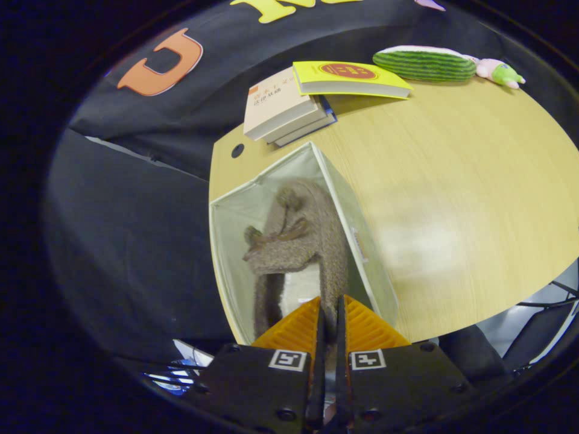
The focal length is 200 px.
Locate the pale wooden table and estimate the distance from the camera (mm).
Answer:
[470, 199], 229 mm

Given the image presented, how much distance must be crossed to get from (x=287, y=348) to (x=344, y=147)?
422 mm

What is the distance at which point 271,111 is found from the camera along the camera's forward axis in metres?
0.376

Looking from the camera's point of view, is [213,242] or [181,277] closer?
[213,242]

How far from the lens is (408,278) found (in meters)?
0.263

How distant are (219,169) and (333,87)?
474 millimetres

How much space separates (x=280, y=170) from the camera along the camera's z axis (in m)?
0.245

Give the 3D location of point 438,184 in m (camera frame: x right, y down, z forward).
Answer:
(0.255, -0.071, 0.269)

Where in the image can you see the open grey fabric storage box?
(362, 241)

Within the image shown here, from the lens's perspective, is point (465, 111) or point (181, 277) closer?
point (465, 111)

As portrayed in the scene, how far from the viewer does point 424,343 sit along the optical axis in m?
0.054

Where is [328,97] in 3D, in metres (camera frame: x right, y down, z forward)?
(0.091, -0.409, 0.481)

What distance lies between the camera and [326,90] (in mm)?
320

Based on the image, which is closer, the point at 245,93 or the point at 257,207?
the point at 257,207

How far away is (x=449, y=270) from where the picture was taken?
0.741 ft

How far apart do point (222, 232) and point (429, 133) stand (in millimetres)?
443

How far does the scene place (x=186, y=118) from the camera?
24.33 inches

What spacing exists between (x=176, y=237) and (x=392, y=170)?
934mm

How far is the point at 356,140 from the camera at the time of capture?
0.385m
